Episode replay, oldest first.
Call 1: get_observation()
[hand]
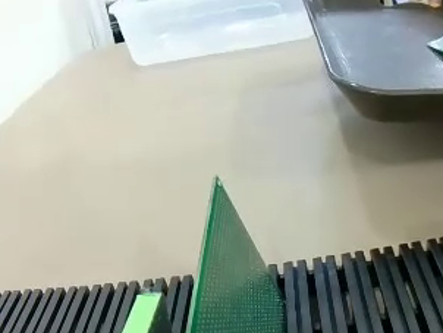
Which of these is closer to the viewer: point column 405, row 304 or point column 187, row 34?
point column 405, row 304
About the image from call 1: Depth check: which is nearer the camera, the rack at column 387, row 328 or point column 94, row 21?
the rack at column 387, row 328
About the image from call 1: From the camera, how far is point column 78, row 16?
about 205.6 centimeters
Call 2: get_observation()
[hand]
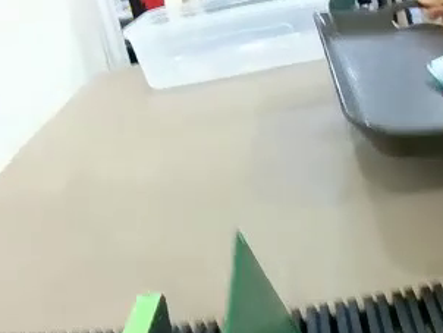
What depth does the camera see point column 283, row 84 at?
about 70.4 centimeters
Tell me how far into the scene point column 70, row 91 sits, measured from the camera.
about 203.2 centimeters
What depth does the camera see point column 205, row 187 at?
about 47.5 centimeters
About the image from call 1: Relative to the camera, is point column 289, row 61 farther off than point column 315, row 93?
yes
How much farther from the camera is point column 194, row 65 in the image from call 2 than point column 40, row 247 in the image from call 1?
42.0 centimeters
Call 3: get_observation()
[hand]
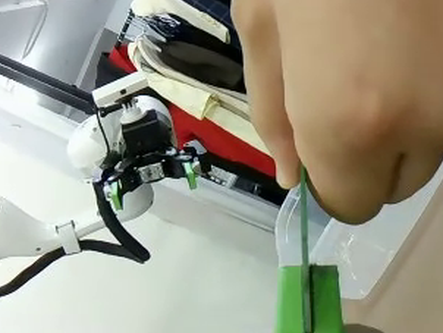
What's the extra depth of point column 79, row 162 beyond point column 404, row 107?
about 66.1 centimeters
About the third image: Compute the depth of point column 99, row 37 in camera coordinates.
about 624.6 centimeters
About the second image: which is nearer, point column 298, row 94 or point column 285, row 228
point column 285, row 228
